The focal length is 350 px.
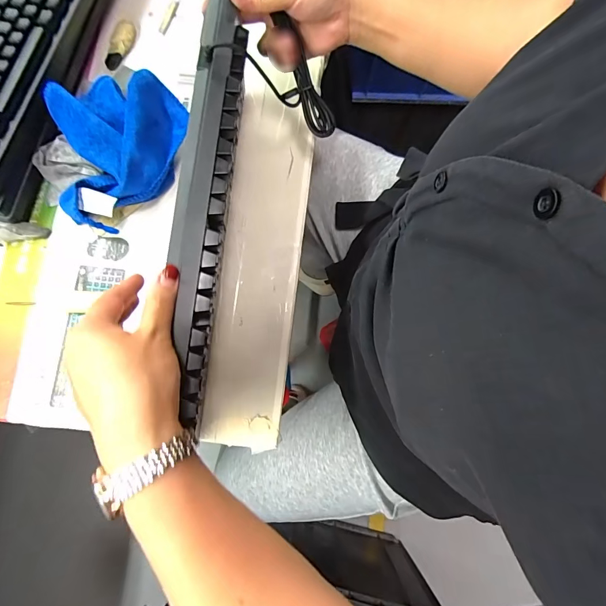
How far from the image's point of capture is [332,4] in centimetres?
33.5

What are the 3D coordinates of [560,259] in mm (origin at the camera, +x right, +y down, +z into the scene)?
(103, -17, 140)

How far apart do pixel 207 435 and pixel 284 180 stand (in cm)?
32.0

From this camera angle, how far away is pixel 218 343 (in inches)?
15.80

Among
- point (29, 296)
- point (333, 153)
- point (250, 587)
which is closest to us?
point (250, 587)

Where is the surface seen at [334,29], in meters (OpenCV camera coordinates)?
(0.033, -0.279, 0.357)

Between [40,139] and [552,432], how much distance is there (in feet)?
1.775

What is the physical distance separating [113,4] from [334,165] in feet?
1.154

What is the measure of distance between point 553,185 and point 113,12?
0.573 m

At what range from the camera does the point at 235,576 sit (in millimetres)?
187

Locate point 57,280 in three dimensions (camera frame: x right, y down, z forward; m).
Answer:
(-0.291, -0.026, 0.415)

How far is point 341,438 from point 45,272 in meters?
0.430

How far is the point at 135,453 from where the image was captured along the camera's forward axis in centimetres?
19.2

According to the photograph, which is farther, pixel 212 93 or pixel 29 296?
pixel 29 296

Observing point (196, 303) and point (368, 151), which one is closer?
point (196, 303)

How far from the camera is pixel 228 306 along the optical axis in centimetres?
40.9

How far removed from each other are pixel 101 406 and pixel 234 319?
21.0cm

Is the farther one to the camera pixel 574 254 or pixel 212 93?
pixel 212 93

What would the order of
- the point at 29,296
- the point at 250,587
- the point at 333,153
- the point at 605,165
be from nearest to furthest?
the point at 605,165
the point at 250,587
the point at 29,296
the point at 333,153

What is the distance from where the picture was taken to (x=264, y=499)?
0.522 m

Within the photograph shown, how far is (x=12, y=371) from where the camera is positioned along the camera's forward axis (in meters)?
0.407

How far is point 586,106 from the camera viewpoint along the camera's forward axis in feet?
0.485

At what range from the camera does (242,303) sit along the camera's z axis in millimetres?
411
